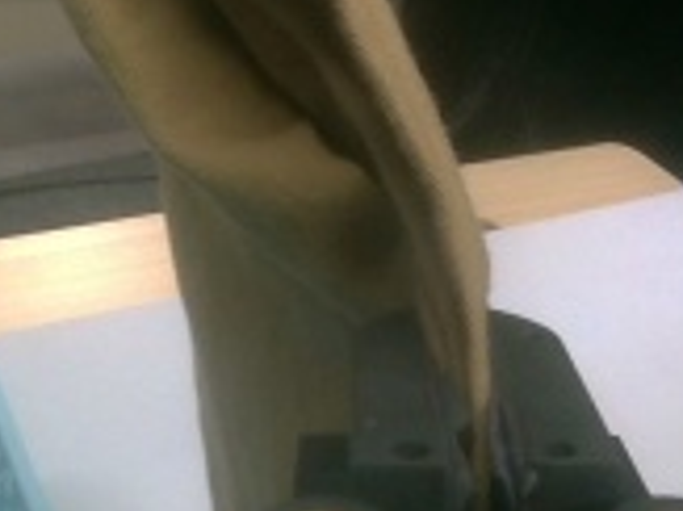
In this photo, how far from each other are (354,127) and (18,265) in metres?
0.460

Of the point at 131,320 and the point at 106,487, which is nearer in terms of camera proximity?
the point at 106,487

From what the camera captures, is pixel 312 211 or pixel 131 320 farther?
pixel 131 320

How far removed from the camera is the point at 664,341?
0.561 meters

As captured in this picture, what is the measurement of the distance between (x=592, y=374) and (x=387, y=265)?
44.0 centimetres

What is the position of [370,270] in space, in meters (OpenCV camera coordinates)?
(0.004, 0.002, 0.111)

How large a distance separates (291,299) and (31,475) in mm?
191

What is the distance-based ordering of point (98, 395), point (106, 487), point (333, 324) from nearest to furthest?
point (333, 324)
point (106, 487)
point (98, 395)

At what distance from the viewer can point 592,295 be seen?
0.586 m

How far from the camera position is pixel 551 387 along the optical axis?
9.3 centimetres

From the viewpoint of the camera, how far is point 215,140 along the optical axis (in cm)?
10.5

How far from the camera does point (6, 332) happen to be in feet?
1.477

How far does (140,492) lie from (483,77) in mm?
1399

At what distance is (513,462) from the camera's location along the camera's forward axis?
0.082 m

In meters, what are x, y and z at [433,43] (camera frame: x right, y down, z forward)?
(0.169, -0.383, 1.697)

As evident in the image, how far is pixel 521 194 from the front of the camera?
70.8 centimetres

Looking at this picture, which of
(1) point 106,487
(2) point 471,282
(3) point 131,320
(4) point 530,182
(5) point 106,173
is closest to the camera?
(2) point 471,282

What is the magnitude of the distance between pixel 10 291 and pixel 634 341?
1.206 ft

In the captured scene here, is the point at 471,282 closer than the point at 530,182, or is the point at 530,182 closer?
the point at 471,282

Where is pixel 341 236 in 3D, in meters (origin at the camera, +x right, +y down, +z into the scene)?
(0.000, -0.002, 0.108)

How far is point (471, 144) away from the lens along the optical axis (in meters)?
1.752

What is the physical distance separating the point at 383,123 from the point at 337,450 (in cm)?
3.4

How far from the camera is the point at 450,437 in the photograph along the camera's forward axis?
0.084m
